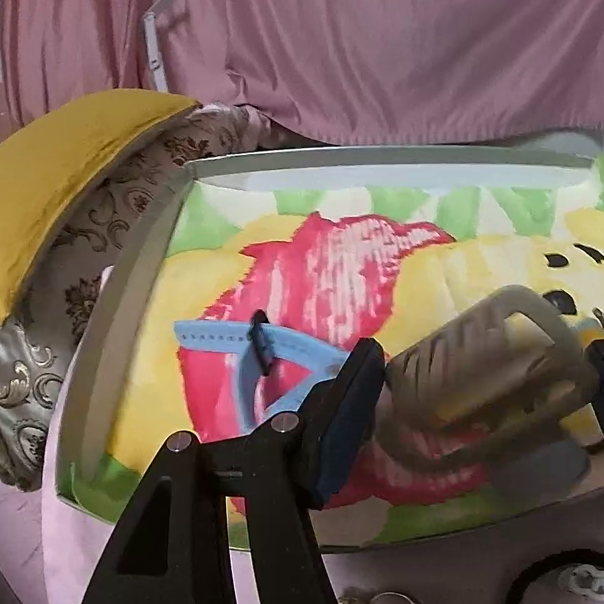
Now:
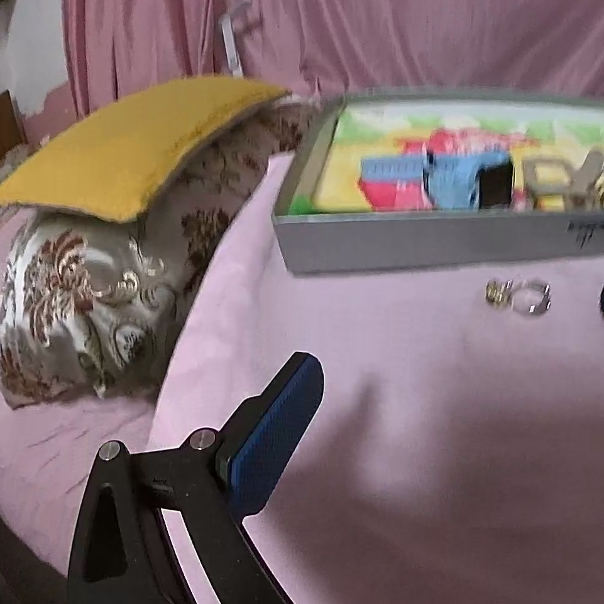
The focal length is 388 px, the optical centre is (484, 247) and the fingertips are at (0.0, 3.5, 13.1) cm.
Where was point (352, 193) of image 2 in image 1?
[171, 377]
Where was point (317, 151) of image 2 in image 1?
[140, 273]
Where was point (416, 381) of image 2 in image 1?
out of view
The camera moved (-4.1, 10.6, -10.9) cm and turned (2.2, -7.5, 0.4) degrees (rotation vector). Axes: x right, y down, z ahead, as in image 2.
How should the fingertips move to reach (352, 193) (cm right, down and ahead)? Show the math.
In image 1: (171, 377)
Lens distortion: too large to triangulate
Depth: about 25.8 cm
Right of the camera: about -9.2 cm
Down from the camera: about -3.7 cm
Offset = (right, down, depth) - fingertips = (-9.2, -3.7, 25.8) - (0.0, 3.5, 13.1) = (-9.2, -7.2, 12.7) cm
Between the fingers? no
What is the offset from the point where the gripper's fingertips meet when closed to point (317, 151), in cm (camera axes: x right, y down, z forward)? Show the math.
In image 1: (140, 273)
Lens distortion: too large to triangulate
Depth: about 28.0 cm
Right of the camera: about -13.2 cm
Down from the camera: about -7.6 cm
Offset = (right, down, depth) - fingertips = (-13.2, -7.6, 28.0) - (0.0, 3.5, 13.1) = (-13.2, -11.1, 14.9) cm
Between the fingers? no
